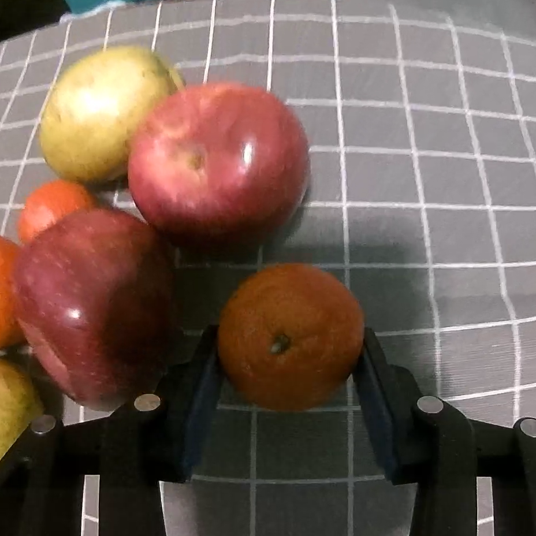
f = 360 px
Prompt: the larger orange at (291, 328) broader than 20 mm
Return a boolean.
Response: True

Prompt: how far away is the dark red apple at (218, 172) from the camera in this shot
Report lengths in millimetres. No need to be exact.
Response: 119 mm.

